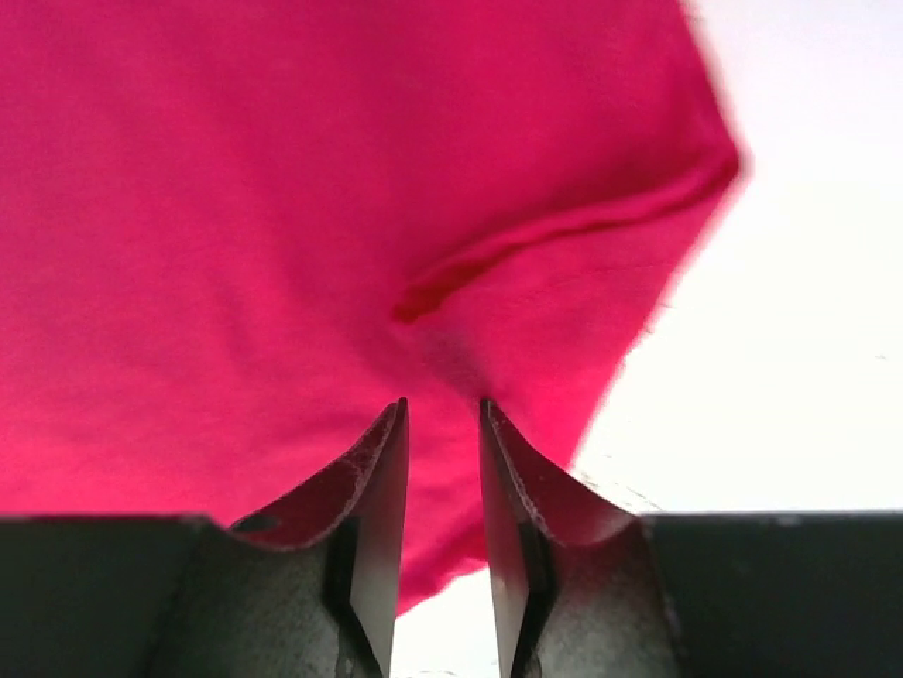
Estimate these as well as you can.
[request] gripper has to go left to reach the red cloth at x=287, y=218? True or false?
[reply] true
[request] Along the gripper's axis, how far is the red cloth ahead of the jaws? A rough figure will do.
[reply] around 1 inch
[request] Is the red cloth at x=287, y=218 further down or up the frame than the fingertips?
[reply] up
